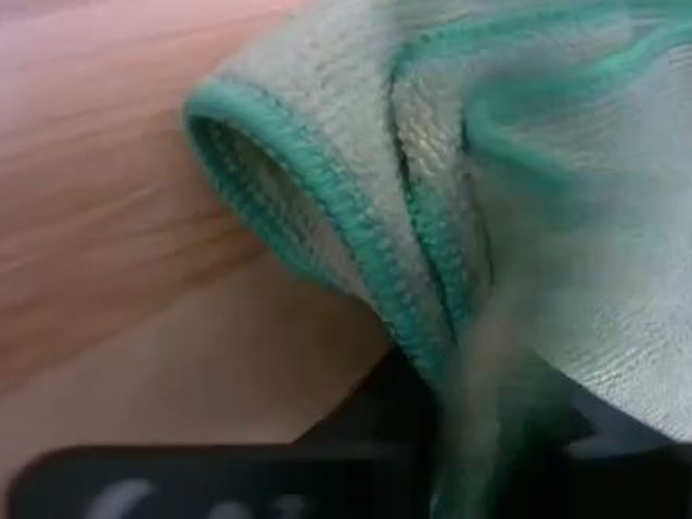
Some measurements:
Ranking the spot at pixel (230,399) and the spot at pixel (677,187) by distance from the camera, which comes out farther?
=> The spot at pixel (677,187)
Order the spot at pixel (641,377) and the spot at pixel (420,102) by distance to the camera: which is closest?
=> The spot at pixel (420,102)
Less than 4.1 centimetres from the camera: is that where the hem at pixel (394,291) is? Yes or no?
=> No
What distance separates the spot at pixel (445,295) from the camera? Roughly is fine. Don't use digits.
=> Nine centimetres
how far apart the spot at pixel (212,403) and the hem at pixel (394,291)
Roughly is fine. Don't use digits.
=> Three centimetres
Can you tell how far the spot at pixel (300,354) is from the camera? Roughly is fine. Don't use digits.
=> Eight centimetres
